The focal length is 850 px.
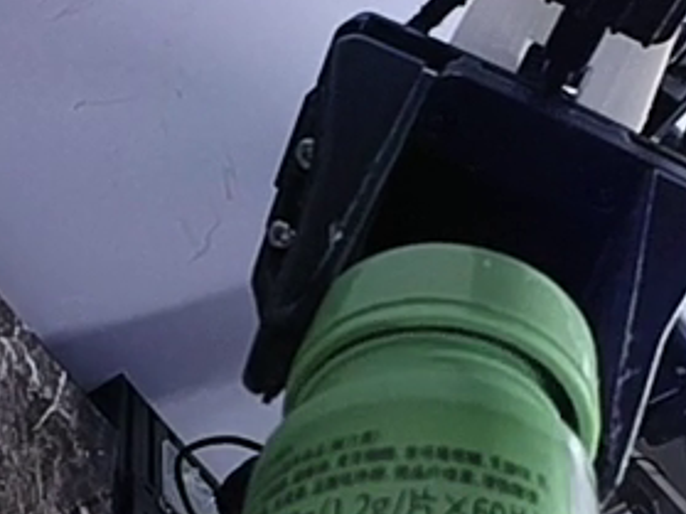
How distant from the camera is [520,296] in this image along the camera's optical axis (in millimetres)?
112

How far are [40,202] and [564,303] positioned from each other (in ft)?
1.833

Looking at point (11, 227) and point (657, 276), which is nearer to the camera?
point (657, 276)

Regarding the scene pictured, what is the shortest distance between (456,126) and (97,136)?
0.465 meters

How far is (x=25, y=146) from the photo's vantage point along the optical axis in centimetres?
58.9

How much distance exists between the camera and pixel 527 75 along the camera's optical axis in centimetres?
19.7

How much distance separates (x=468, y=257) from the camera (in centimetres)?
11.6

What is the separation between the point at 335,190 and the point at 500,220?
0.053m

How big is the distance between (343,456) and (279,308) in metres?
0.048

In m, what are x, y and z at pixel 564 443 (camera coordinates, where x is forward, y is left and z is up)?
(0.098, -0.027, -0.022)

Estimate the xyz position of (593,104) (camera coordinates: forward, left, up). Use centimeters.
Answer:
(19.7, -6.1, 3.8)

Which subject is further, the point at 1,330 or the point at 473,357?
the point at 1,330

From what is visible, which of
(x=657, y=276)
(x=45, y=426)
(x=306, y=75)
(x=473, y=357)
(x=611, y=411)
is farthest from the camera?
(x=306, y=75)

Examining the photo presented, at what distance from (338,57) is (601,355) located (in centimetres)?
8.1

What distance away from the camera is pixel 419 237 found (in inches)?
7.77

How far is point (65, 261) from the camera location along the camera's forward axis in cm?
63.3

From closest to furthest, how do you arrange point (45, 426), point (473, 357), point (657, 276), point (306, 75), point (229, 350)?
point (473, 357) < point (657, 276) < point (45, 426) < point (306, 75) < point (229, 350)

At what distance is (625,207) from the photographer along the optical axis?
0.176m

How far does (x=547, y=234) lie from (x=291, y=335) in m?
0.079

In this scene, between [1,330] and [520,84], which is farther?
[1,330]

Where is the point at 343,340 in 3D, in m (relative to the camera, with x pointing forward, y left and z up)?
(0.111, 0.000, -0.011)

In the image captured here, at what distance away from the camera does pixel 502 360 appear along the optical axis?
4.15 inches

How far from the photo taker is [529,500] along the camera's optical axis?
0.086m
